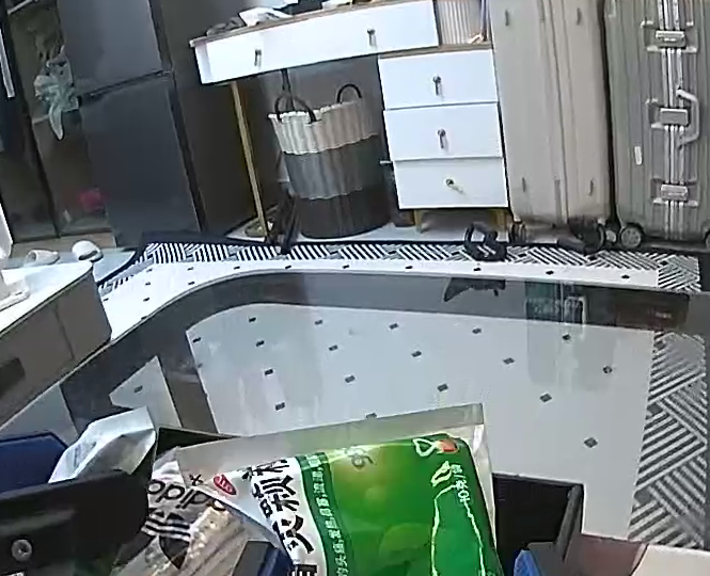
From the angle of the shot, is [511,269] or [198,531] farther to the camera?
[511,269]

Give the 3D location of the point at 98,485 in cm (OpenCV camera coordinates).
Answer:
(-6.1, 4.5, 14.2)

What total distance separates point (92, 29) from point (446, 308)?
7.288ft

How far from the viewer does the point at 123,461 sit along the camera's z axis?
150 mm

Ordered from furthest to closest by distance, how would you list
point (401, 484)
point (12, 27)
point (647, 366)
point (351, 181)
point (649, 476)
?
point (12, 27), point (351, 181), point (647, 366), point (649, 476), point (401, 484)

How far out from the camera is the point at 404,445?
138 mm

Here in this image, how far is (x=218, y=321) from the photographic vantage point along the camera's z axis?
23.01 inches

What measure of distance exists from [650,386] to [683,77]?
1406 mm

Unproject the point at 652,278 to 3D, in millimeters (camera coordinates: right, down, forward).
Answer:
(736, -42, 1519)

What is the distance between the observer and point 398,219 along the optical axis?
2.177m

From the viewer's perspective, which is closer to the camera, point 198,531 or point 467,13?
point 198,531

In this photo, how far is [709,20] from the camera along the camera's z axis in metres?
1.379

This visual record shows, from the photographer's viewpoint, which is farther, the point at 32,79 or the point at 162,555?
the point at 32,79

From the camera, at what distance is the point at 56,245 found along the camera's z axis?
276.3 centimetres

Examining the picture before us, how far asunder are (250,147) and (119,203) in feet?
1.931

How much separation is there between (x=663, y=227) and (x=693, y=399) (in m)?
1.459

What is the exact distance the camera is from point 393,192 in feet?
7.132

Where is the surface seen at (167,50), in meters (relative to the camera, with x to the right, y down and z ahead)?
(-0.650, -0.840, 2.114)

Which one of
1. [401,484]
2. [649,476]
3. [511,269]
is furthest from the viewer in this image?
[511,269]

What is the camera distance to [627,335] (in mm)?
445

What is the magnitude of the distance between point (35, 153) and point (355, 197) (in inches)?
63.36

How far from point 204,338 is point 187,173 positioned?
183.3 cm

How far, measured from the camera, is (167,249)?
2.409m
